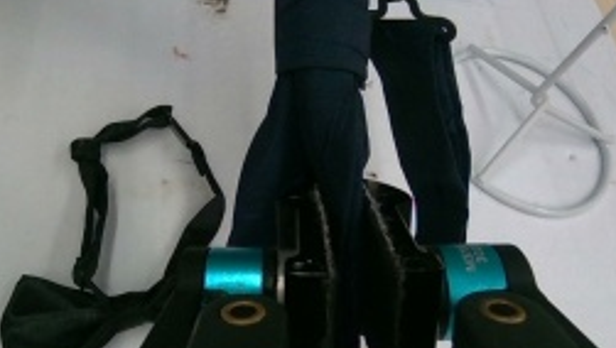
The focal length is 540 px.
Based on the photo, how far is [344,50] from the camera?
0.296 feet

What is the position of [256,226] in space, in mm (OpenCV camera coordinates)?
(-9, 9, 94)

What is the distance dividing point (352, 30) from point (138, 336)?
0.19 meters

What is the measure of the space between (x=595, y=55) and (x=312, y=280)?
17.65 inches

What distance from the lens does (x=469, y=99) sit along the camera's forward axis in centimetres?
37.6

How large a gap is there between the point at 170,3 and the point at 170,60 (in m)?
0.05

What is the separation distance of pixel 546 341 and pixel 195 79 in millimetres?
281

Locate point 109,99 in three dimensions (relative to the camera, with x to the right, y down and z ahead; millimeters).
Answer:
(-110, -41, 293)

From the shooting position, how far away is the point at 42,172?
0.26m

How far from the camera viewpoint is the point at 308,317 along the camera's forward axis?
7.8 cm

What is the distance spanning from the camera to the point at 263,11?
1.196 feet

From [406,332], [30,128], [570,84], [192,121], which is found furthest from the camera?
[570,84]

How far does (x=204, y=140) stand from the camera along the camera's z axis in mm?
296

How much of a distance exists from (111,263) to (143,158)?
0.06 metres

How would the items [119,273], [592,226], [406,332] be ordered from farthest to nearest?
[592,226] > [119,273] > [406,332]

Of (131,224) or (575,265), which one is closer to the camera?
(131,224)

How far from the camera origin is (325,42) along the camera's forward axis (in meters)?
0.09

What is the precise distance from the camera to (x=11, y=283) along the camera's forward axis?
22.7 centimetres

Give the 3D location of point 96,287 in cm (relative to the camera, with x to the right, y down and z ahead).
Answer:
(-9.3, 5.0, 22.7)

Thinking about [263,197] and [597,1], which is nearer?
[263,197]

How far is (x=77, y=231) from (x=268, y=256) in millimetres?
192

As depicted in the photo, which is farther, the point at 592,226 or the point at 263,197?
the point at 592,226

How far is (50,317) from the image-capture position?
0.699 ft
